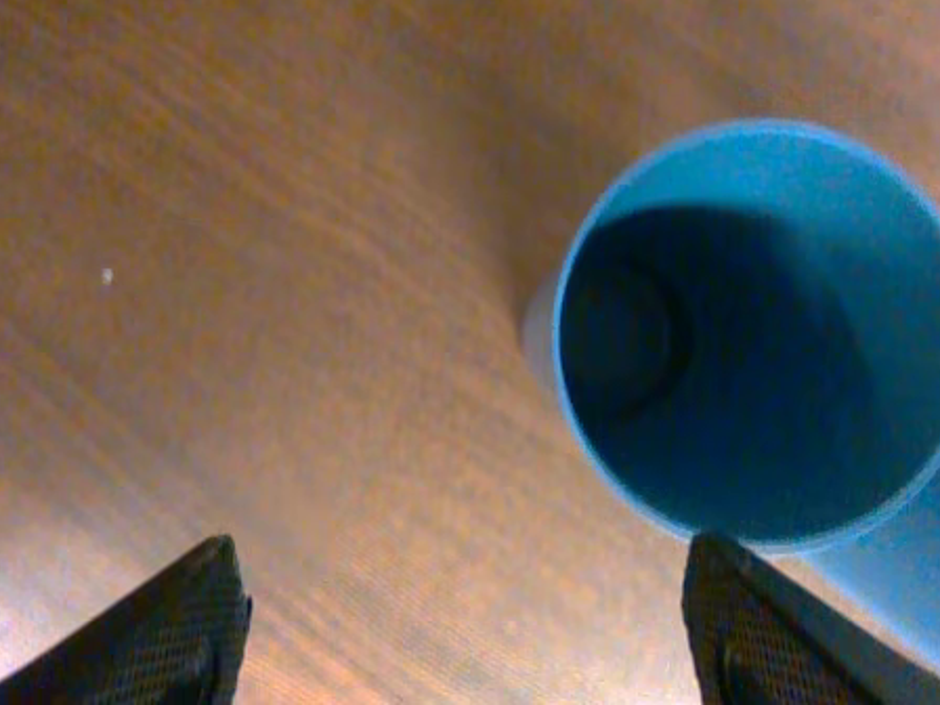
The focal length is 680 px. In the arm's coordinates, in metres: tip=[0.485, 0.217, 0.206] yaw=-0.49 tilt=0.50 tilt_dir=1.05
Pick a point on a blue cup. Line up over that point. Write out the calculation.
Blue cup: pixel (752, 330)
Spot straight below the gripper: (460, 422)
Offset right in the picture ≈ 0.108 m
Offset up in the picture ≈ 0.040 m
Picture right, in the arm's axes = (cos(yaw), sin(yaw)) = (cos(-0.49), sin(-0.49)) = (0.882, -0.471)
Picture up, in the arm's axes = (-sin(yaw), cos(yaw)) = (0.471, 0.882)
Move = offset right · picture right + offset up · picture up = 0.108 · (0.882, -0.471) + 0.040 · (0.471, 0.882) = (0.114, -0.016) m
Goal = tip + move = (0.485, 0.217) + (0.114, -0.016) = (0.599, 0.201) m
Length of the move = √(0.114² + (-0.016)²) = 0.115 m
Lined up already (within 0.02 m)? 0.115 ≥ 0.02, so no
